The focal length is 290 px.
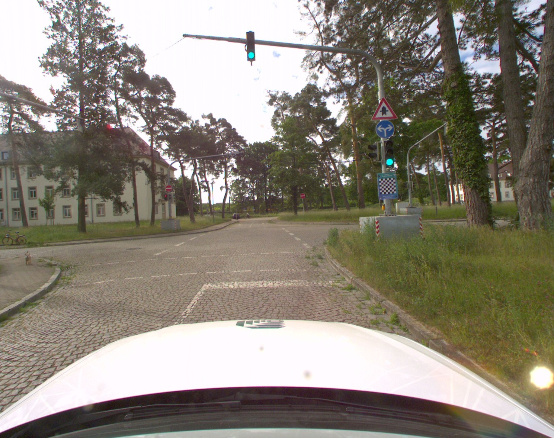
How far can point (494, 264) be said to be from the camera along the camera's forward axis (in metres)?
5.45

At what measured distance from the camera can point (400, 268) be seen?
559cm

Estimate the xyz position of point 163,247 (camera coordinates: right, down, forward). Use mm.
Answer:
(-5521, 1363, 13813)

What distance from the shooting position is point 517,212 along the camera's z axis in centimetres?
971

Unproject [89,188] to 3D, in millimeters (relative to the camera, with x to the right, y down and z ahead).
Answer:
(-13479, -2171, 19913)

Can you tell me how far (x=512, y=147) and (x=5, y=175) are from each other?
216 ft

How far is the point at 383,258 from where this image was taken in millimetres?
6239

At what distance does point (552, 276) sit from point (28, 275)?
1186 cm

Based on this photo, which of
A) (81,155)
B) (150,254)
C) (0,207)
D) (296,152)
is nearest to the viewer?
(150,254)

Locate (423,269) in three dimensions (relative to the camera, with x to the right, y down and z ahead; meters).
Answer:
(2.55, 0.87, 5.40)

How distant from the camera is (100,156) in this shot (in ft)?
78.3

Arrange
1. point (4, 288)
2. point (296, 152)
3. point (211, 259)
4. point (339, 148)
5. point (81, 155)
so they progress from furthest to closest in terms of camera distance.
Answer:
point (296, 152) > point (339, 148) > point (81, 155) > point (211, 259) > point (4, 288)

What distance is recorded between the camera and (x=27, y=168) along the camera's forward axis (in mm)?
47040

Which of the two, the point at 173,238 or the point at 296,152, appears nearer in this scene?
the point at 173,238

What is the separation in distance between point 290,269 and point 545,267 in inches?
189

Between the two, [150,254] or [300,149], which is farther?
[300,149]

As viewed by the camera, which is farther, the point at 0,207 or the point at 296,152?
the point at 0,207

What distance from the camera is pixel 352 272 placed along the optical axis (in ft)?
21.8

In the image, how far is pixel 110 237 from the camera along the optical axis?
21.4 meters

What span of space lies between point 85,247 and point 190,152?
1506cm

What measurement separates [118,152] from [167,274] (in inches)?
787

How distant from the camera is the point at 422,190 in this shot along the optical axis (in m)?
73.8

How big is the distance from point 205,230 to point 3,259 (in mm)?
15597
